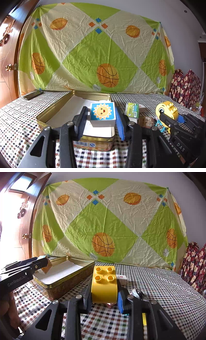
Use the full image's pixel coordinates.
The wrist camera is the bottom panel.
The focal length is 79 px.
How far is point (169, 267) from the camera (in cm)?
47.8
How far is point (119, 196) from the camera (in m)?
0.421
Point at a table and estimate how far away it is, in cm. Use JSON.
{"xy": [160, 288], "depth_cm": 25.7}
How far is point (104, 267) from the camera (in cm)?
11.4
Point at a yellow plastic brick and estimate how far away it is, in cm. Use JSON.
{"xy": [104, 284], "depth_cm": 9.2}
